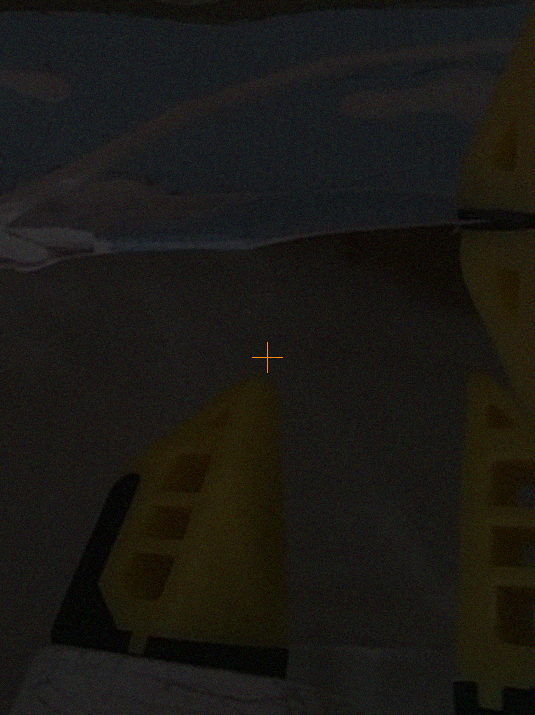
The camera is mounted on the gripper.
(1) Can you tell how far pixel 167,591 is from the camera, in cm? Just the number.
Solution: 17.5
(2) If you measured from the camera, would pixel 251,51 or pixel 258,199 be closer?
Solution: pixel 258,199
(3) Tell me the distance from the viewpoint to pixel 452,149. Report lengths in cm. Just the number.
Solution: 11.0
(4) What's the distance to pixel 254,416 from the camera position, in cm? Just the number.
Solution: 19.9
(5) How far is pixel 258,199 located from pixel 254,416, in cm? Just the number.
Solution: 10.2
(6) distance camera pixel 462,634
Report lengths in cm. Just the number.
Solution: 15.2
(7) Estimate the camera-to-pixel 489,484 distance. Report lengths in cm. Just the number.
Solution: 16.7
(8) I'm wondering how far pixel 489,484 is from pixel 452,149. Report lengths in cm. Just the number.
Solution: 7.6
